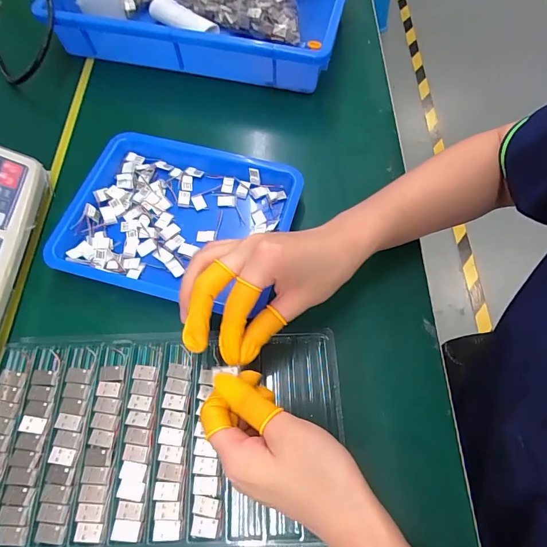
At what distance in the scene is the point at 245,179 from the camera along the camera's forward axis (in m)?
0.409

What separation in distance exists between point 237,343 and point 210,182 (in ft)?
0.715

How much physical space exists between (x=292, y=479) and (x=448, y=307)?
1092 millimetres

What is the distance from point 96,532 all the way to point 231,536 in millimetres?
98

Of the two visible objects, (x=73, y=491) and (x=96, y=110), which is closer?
(x=73, y=491)

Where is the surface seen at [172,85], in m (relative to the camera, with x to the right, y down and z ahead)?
(-0.135, -0.252, 0.506)

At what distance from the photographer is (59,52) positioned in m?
0.506

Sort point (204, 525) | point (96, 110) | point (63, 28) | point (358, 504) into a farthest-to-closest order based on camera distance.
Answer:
1. point (96, 110)
2. point (63, 28)
3. point (204, 525)
4. point (358, 504)

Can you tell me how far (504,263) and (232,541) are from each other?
41.39 inches

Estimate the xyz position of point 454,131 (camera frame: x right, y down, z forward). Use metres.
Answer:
(0.906, -0.709, 1.890)

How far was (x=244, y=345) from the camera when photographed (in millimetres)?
265

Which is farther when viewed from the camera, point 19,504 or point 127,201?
point 127,201

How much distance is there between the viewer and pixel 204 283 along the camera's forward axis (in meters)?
0.258

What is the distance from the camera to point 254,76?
0.470m

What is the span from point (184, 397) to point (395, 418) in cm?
17.6

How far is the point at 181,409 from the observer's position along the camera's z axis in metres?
0.309

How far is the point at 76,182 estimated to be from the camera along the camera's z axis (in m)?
0.496

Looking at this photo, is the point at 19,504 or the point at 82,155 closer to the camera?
the point at 19,504

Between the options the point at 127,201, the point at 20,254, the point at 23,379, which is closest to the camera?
the point at 23,379

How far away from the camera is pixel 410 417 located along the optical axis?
0.315 meters

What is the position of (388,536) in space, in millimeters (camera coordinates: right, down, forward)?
(61, 140, 202)

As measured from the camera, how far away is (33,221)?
37.2 cm

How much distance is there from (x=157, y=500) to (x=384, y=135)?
0.427 meters
